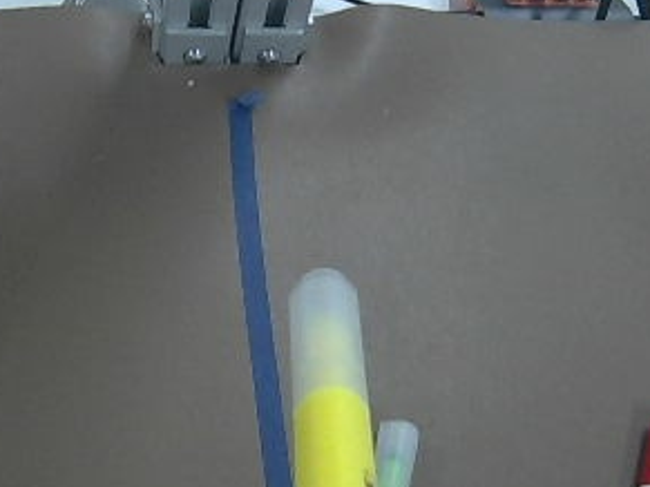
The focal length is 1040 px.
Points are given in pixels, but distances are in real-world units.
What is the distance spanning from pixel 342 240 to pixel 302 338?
0.695 ft

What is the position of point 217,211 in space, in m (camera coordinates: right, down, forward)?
(-0.045, -0.013, 0.433)

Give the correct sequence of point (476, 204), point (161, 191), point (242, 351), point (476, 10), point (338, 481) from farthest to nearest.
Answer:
point (476, 10), point (476, 204), point (161, 191), point (242, 351), point (338, 481)

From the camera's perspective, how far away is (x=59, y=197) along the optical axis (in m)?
0.422

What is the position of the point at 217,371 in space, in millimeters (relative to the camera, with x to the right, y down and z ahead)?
(-42, 50, 400)

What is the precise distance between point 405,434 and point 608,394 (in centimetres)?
9.3

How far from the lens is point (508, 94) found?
1.614 ft

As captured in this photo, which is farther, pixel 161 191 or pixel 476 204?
pixel 476 204

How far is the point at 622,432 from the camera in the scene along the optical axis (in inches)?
16.62

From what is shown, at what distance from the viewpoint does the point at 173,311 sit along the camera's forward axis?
408 mm

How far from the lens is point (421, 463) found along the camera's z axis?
0.399 meters

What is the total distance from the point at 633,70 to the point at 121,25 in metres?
0.245

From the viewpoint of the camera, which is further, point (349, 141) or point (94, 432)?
point (349, 141)

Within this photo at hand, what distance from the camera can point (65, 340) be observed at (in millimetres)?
394

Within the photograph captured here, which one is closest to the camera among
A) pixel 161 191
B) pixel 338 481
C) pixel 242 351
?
pixel 338 481

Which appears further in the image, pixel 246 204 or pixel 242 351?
pixel 246 204

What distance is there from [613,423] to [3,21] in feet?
1.019

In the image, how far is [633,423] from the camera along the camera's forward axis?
0.425 metres

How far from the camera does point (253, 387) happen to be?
0.400 metres

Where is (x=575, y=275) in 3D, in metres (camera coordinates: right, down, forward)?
(0.108, 0.014, 0.453)

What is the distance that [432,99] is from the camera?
18.95 inches

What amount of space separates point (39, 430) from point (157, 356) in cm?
5.2

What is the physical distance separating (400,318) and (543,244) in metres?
0.077
